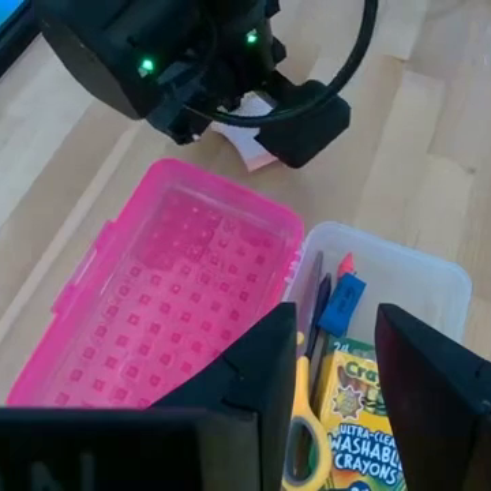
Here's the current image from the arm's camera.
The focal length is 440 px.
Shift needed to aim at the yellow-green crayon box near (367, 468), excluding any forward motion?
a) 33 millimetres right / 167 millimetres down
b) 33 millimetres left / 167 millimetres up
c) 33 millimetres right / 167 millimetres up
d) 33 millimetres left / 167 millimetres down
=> a
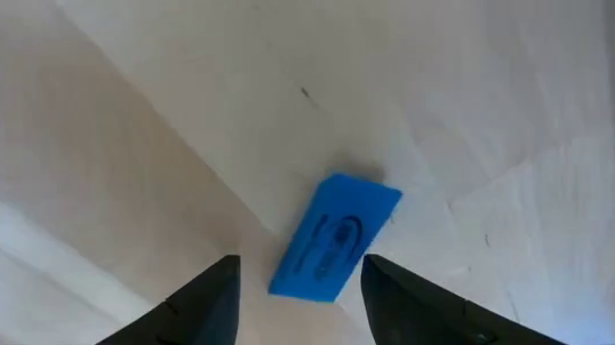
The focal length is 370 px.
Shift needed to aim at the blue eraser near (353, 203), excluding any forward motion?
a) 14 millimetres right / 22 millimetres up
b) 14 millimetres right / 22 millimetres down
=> a
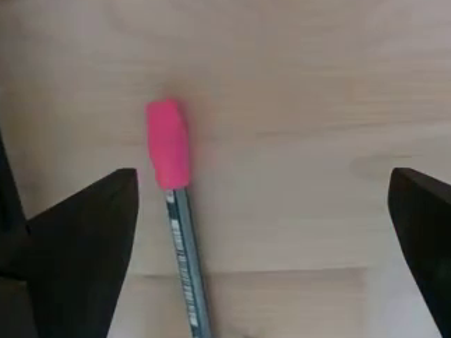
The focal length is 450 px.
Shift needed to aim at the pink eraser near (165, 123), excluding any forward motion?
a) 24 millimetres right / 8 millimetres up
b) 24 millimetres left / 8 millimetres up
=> b
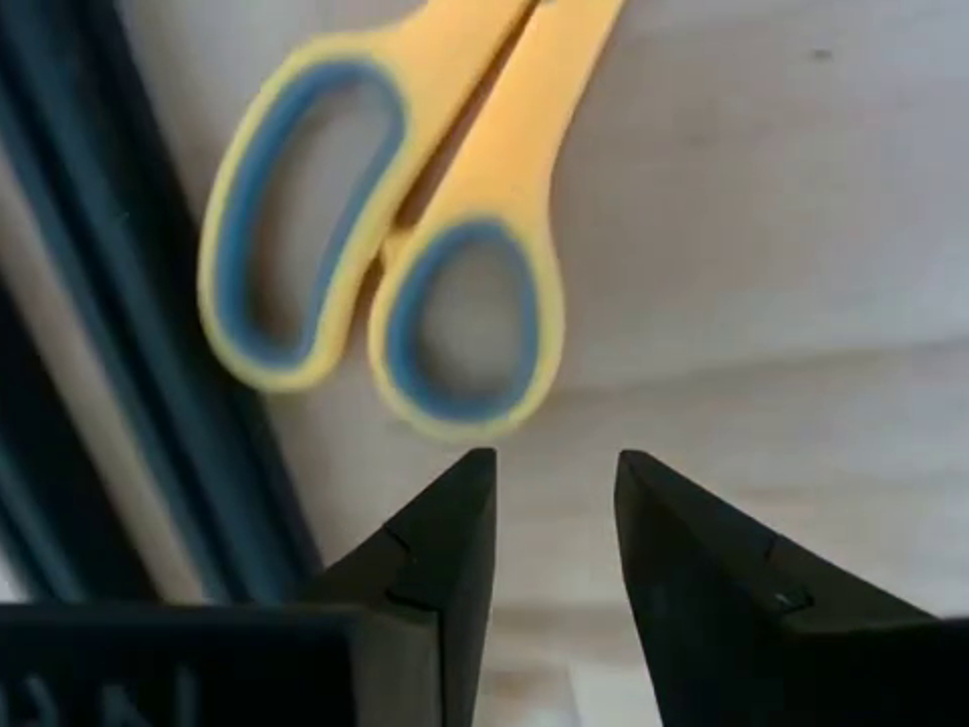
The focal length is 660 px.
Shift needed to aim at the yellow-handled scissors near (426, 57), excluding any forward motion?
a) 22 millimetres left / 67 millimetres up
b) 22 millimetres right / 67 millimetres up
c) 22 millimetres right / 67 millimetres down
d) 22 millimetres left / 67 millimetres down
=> a
